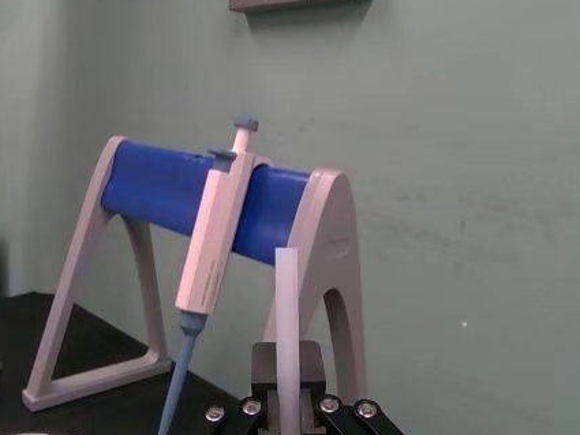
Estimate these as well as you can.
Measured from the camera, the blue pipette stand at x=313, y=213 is 14 inches away.
